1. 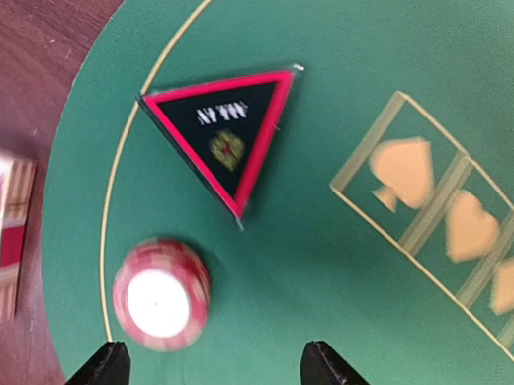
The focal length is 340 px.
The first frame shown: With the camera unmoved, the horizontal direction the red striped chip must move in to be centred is right.
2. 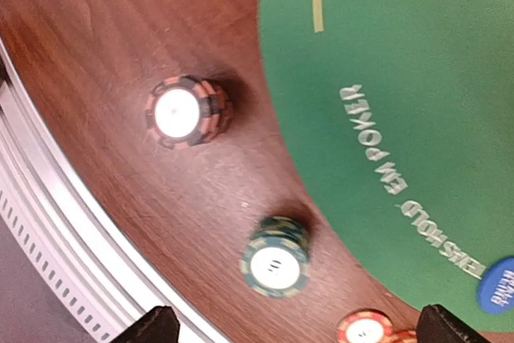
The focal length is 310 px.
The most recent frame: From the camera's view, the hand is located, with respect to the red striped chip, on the left.
